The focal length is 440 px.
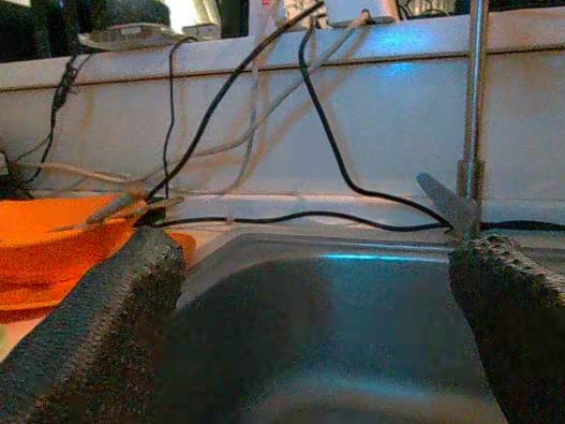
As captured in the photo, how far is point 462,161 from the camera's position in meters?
0.430

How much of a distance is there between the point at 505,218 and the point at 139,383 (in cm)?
47.8

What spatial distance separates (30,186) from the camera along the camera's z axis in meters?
0.690

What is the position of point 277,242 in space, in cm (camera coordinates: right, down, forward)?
(-0.6, 3.4, 48.9)

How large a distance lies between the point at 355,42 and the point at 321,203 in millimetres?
187

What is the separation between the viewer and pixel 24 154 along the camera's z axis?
690mm

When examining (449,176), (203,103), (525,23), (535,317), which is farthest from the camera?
(203,103)

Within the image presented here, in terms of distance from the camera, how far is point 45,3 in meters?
0.676

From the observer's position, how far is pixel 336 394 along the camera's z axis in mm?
453

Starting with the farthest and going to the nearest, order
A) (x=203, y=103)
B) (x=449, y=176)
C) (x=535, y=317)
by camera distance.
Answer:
(x=203, y=103) → (x=449, y=176) → (x=535, y=317)

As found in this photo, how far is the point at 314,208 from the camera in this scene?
21.12 inches

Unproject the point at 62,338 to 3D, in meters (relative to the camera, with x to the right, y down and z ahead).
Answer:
(-0.032, 0.018, 0.062)

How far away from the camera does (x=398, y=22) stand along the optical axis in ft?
1.460

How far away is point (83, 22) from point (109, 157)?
0.216m

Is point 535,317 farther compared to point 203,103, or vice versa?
point 203,103

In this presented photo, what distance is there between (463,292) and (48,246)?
1.133 ft

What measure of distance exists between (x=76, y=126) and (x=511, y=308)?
26.36 inches

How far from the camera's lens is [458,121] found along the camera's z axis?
45.0 cm

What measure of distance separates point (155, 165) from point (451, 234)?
39.1 cm

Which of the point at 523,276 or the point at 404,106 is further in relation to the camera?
the point at 404,106

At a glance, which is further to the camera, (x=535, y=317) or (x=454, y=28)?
(x=454, y=28)

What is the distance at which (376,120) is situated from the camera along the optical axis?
0.479 m

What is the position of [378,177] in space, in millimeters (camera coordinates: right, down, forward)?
(111, -40, 496)
